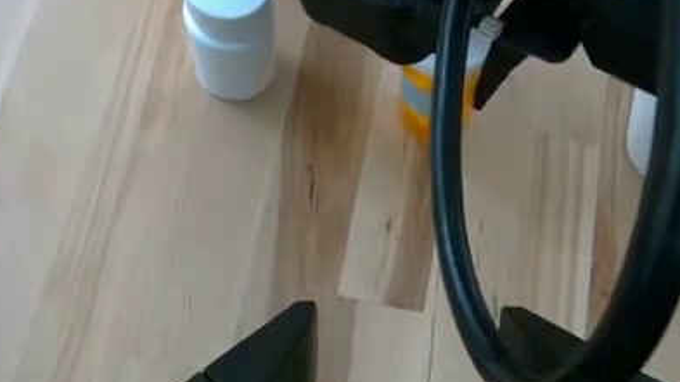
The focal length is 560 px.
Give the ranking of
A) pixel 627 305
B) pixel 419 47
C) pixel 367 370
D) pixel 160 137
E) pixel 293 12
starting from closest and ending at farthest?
pixel 627 305 → pixel 419 47 → pixel 367 370 → pixel 160 137 → pixel 293 12

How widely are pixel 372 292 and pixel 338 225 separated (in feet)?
0.125

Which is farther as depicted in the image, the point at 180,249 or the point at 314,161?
the point at 314,161

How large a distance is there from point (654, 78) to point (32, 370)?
271 millimetres

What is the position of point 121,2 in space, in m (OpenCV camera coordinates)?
(-0.114, -0.098, 0.307)

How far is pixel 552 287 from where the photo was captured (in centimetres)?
28.9

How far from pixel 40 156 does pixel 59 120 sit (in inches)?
0.80

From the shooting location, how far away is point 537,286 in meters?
0.288

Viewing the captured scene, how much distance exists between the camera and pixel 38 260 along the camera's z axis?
26.2 centimetres

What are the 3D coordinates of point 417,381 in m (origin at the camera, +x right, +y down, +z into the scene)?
(0.038, 0.093, 0.266)

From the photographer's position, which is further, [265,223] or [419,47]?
[265,223]

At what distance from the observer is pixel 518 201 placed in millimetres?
301

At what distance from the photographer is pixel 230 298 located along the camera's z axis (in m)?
0.267

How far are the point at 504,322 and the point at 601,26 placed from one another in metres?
0.117

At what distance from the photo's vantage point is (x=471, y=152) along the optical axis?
0.306 meters

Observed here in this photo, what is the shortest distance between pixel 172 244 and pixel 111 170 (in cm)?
4.8

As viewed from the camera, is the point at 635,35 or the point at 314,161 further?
the point at 314,161

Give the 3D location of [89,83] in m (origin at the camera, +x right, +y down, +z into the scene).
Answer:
(-0.125, -0.053, 0.291)

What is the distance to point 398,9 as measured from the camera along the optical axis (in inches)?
5.54

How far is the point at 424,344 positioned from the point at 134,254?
5.78 inches

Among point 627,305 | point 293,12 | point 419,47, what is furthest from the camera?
point 293,12

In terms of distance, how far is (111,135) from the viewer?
28.4 centimetres

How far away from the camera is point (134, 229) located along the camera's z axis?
272mm
